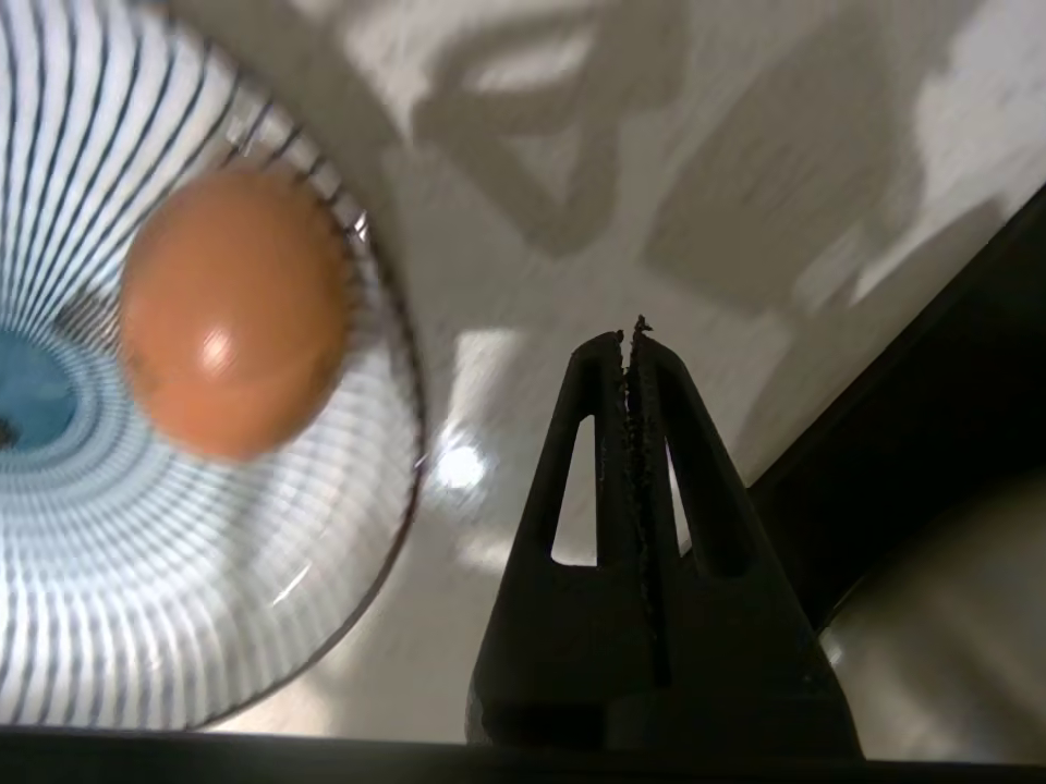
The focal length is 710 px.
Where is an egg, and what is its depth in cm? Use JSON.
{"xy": [234, 301], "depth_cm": 12.9}
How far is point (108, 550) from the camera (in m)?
0.169
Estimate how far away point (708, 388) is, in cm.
20.1
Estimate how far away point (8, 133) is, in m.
0.137
